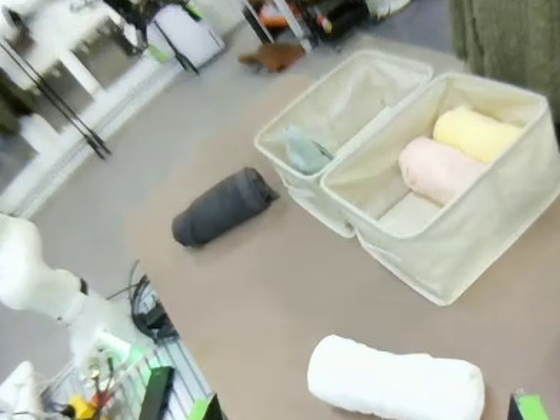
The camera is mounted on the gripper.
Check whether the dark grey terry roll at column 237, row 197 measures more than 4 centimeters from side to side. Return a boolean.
True
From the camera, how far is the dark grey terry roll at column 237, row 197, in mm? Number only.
949
